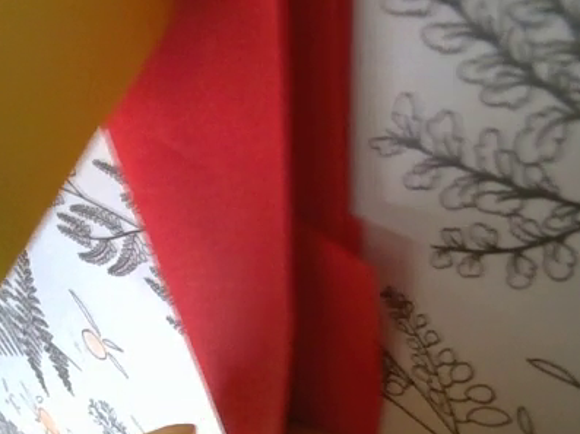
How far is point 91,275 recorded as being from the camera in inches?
4.40

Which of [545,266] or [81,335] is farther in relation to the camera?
[81,335]

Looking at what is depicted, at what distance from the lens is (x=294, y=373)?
7.8 cm

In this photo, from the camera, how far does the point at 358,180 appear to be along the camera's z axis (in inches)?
2.47

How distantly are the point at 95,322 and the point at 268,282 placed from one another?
64mm

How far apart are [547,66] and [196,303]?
0.173 feet

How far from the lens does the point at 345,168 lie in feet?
0.207

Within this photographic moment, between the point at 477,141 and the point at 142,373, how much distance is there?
0.087m

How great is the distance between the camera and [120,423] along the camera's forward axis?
13.4 cm

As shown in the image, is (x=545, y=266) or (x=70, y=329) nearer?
(x=545, y=266)

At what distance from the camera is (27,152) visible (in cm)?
4.7

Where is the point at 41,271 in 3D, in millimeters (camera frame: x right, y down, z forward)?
(-58, 13, 127)

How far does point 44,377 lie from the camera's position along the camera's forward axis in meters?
0.157

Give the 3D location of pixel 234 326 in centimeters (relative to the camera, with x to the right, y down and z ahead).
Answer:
(-0.8, 1.5, 7.8)

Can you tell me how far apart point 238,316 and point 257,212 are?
17mm

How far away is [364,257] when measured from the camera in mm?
67

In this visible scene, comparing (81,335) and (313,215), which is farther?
(81,335)

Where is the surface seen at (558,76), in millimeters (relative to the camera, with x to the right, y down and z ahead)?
(21, -11, 47)

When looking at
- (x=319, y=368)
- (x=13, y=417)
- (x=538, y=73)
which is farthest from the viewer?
(x=13, y=417)

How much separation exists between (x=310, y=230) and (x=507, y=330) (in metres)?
0.023

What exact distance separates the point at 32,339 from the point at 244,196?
4.37 inches

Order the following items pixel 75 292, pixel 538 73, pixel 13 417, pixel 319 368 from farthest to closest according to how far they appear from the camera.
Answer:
pixel 13 417
pixel 75 292
pixel 319 368
pixel 538 73

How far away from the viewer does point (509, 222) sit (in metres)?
0.055
